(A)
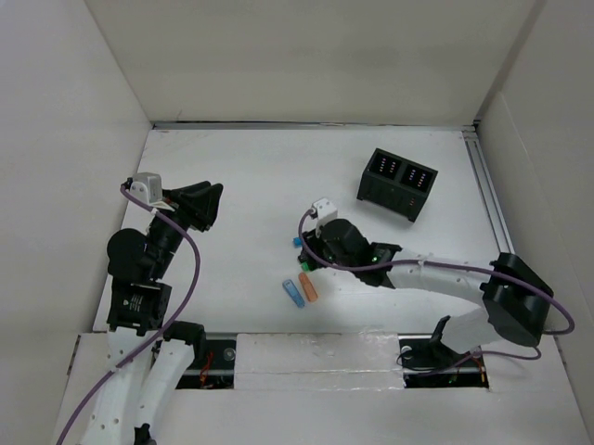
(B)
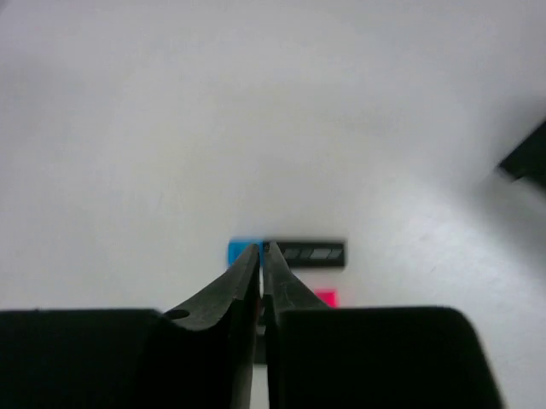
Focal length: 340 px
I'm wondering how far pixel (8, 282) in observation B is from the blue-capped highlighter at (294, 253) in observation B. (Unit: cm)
Pixel (8, 282) in observation B lies at a distance from the blue-capped highlighter at (294, 253) in observation B of about 31.6 centimetres.
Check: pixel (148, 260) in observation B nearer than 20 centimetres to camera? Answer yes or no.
no
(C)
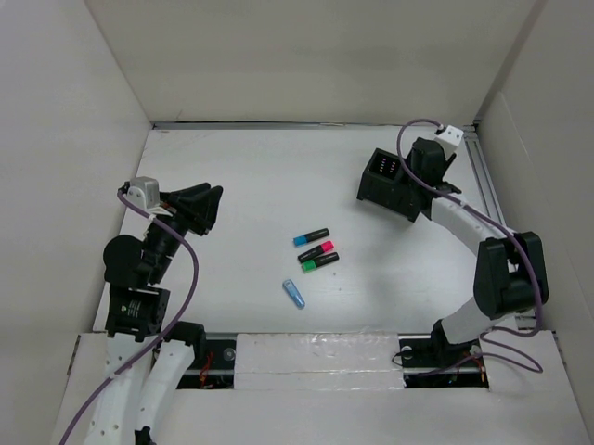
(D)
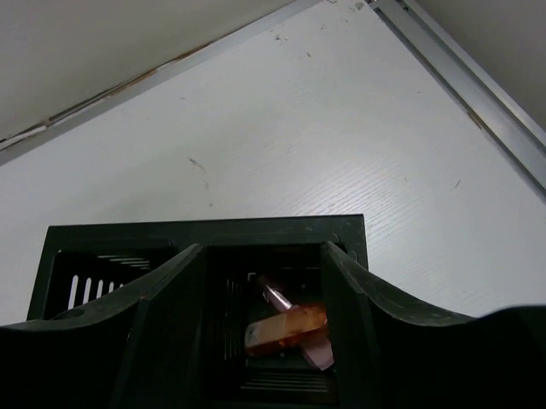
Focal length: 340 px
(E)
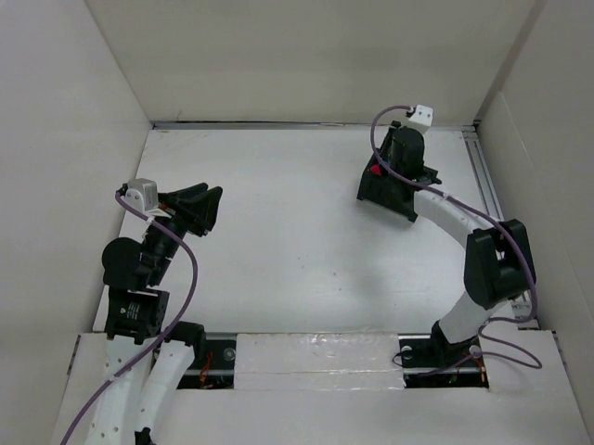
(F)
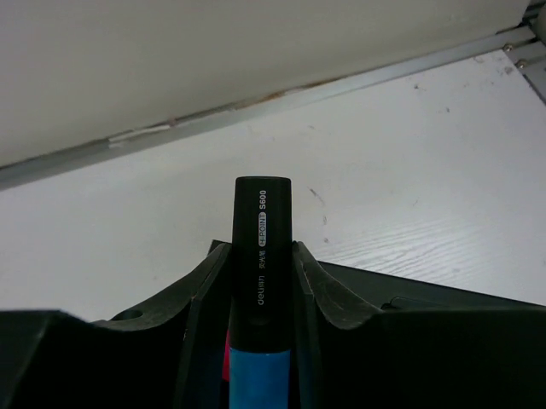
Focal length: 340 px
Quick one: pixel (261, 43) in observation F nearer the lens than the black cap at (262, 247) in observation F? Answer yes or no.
no
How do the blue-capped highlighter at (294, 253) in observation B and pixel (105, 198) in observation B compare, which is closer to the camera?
Of the blue-capped highlighter at (294, 253) in observation B and pixel (105, 198) in observation B, the one in front from the camera's view is the blue-capped highlighter at (294, 253) in observation B.
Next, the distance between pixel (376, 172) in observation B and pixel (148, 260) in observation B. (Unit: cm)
Straight-line distance, pixel (376, 172) in observation B to pixel (148, 260) in observation B: 23.5 centimetres.
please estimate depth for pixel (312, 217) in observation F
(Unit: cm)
The z-distance from the camera to pixel (312, 217) in observation F is 33.9 centimetres.
